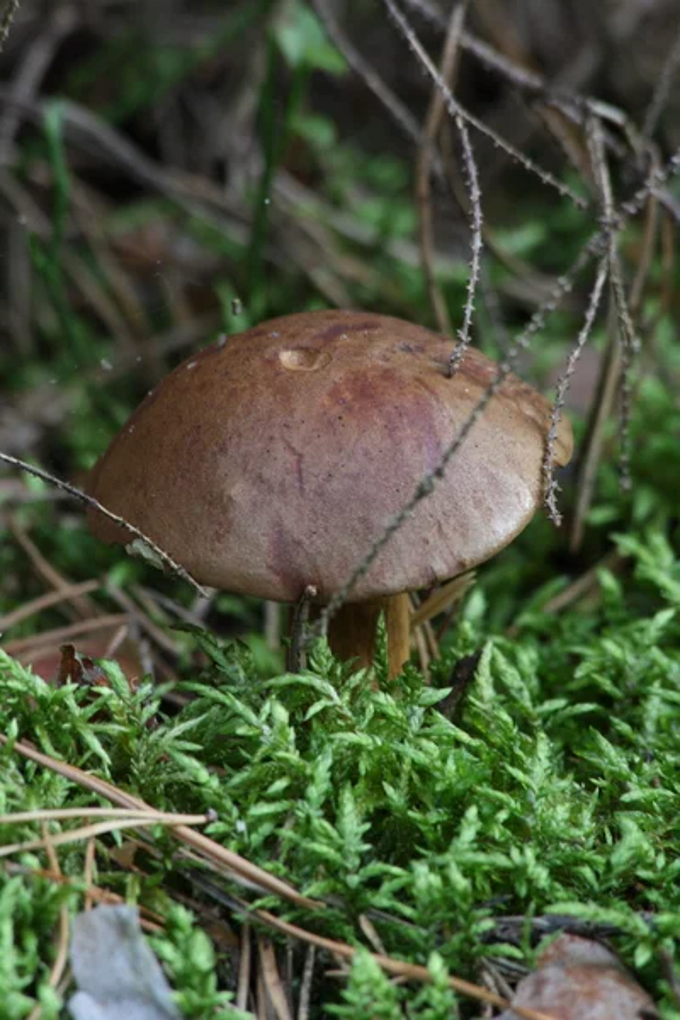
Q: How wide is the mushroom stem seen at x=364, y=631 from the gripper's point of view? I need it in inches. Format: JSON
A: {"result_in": 0.6}
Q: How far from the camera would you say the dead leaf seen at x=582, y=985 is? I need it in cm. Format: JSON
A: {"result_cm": 23.3}
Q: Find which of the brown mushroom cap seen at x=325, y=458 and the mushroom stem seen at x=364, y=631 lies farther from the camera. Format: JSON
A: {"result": "mushroom stem"}
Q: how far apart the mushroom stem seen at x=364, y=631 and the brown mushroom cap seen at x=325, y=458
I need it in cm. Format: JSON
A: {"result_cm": 5.2}
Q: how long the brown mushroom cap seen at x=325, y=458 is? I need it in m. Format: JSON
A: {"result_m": 0.082}
